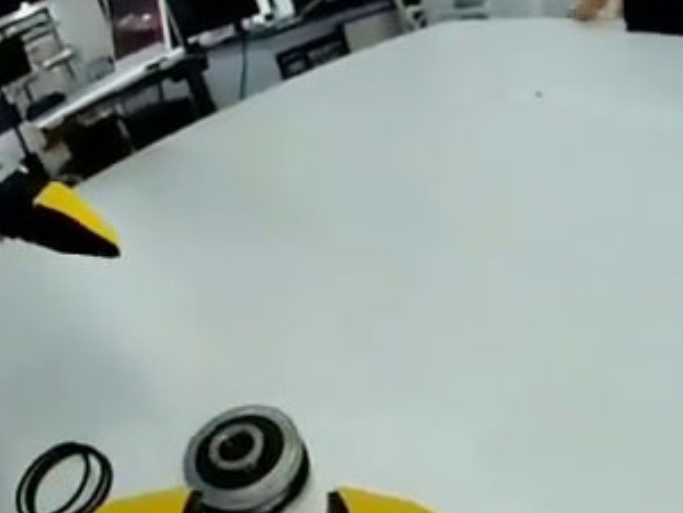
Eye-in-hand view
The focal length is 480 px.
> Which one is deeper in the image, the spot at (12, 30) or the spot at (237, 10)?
The spot at (12, 30).
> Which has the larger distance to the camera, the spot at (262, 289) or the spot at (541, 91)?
The spot at (541, 91).
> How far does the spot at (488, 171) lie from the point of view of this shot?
32.8 centimeters.
